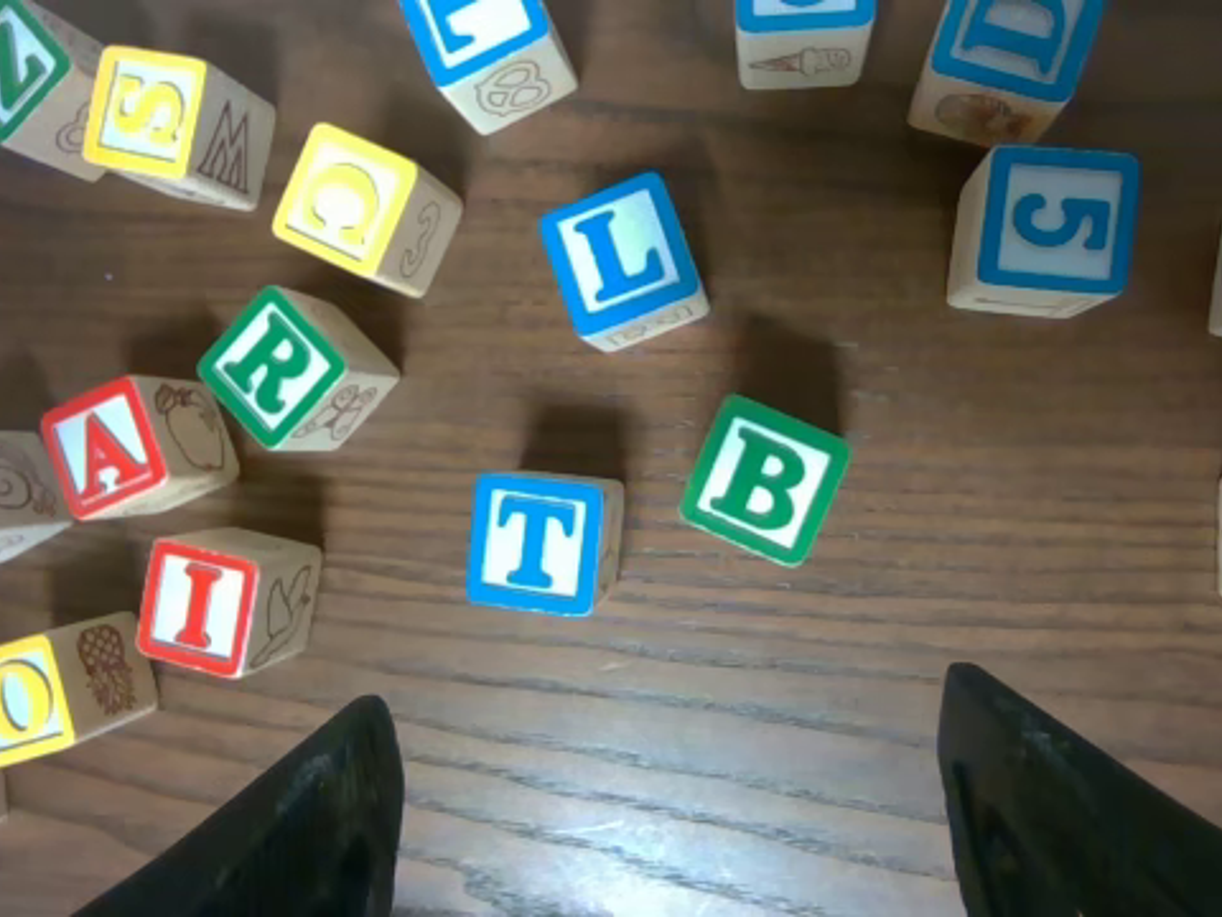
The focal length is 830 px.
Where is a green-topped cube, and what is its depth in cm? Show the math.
Position in the image: (294, 370)
Edges: (238, 316), (352, 429)
Size in the image = sqrt((352 - 238)**2 + (429 - 316)**2) = 161 px
Physical size ~ 3.9 cm
Depth = focal length * physical size / size in the image = 830 * 3.9 / 161 = 20.1 cm
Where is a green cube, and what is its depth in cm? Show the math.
Position in the image: (770, 472)
Edges: (700, 454), (829, 508)
Size in the image = sqrt((829 - 700)**2 + (508 - 454)**2) = 140 px
Physical size ~ 3.0 cm
Depth = focal length * physical size / size in the image = 830 * 3.0 / 140 = 17.8 cm
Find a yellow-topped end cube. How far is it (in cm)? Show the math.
Position in the image: (11, 689)
Edges: (0, 647), (30, 758)
Size in the image = sqrt((30 - 0)**2 + (758 - 647)**2) = 115 px
Physical size ~ 2.9 cm
Depth = focal length * physical size / size in the image = 830 * 2.9 / 115 = 20.9 cm
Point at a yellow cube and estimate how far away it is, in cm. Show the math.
Position in the image: (367, 215)
Edges: (293, 178), (445, 243)
Size in the image = sqrt((445 - 293)**2 + (243 - 178)**2) = 165 px
Physical size ~ 3.9 cm
Depth = focal length * physical size / size in the image = 830 * 3.9 / 165 = 19.6 cm
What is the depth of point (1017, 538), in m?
0.202
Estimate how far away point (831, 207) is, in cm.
20.8
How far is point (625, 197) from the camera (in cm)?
18.6
